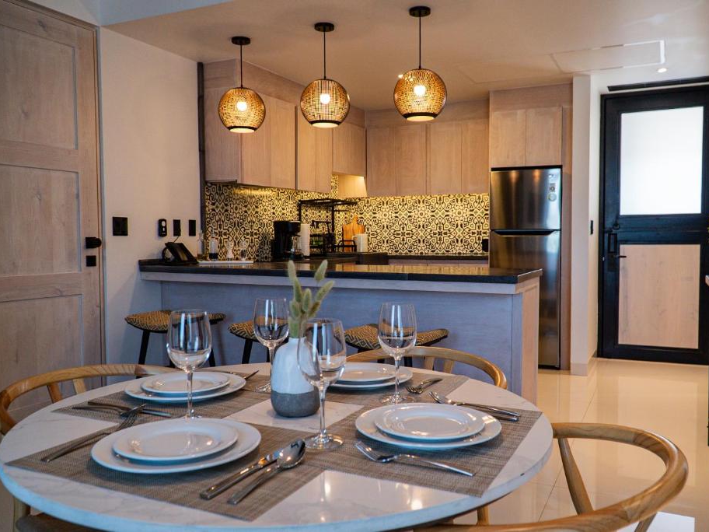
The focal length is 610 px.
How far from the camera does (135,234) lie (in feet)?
12.8

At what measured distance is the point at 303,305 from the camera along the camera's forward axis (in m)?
1.22

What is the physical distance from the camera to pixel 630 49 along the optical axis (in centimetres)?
407

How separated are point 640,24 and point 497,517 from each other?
2910 millimetres

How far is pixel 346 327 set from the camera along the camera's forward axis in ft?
11.2

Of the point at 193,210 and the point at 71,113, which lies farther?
the point at 193,210

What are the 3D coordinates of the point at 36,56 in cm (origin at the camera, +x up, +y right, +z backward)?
(110, -166, -326)

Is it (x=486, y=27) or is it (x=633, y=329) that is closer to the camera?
(x=486, y=27)

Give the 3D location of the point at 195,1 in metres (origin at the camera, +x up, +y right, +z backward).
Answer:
(1.46, -0.87, -3.40)

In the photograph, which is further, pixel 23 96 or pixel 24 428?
pixel 23 96

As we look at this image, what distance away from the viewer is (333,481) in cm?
98

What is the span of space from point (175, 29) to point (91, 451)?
3223 mm

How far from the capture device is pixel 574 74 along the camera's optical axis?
4.73 meters

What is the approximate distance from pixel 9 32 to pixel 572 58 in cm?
348

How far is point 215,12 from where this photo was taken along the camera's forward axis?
3458mm

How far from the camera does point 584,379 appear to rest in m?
4.77

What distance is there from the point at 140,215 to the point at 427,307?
6.42 feet

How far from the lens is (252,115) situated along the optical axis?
12.2ft

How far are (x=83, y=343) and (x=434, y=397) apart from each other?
2759mm

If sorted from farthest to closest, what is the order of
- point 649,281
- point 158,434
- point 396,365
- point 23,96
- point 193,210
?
point 649,281 > point 193,210 > point 23,96 > point 396,365 > point 158,434

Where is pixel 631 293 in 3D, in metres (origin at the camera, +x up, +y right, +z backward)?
(-0.25, 2.49, -5.46)

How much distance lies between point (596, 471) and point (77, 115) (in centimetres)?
331

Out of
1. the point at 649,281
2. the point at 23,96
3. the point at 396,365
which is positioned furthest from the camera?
the point at 649,281
